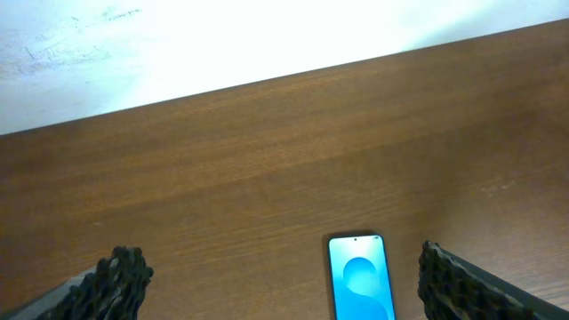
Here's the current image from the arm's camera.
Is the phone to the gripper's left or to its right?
Right
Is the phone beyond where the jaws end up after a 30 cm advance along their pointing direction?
No
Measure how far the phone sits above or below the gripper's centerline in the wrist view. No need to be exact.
Down 25 cm
